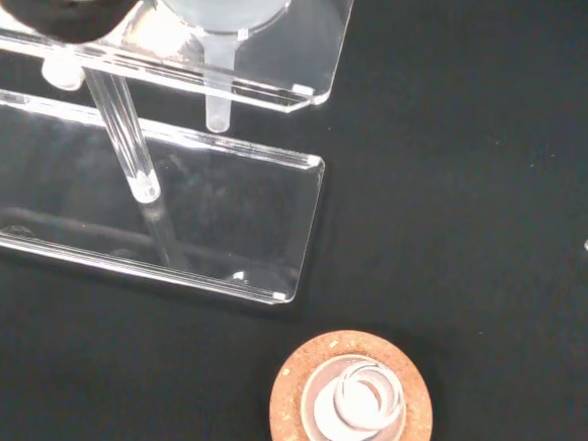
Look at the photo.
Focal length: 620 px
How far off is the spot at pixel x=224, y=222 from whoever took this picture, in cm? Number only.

37.1

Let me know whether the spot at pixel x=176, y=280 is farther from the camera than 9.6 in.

yes

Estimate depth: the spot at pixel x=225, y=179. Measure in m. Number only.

0.382

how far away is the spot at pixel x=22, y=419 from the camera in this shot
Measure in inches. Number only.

12.6

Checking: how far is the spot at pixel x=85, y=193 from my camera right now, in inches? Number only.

14.7

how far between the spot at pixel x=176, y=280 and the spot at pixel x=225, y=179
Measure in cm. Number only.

7.1

